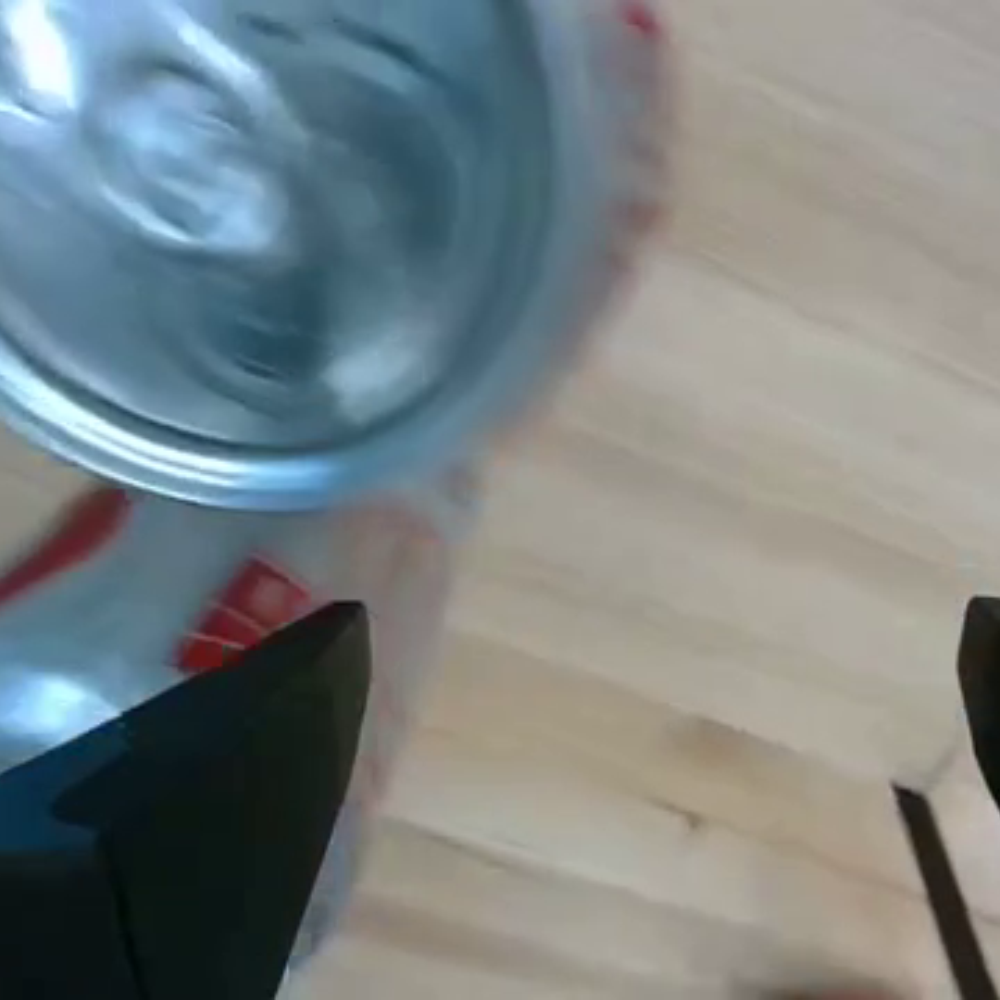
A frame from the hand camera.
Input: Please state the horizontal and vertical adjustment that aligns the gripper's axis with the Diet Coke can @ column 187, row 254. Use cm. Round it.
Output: 9 cm left, 4 cm up
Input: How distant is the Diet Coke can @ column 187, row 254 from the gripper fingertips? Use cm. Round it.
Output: roughly 13 cm
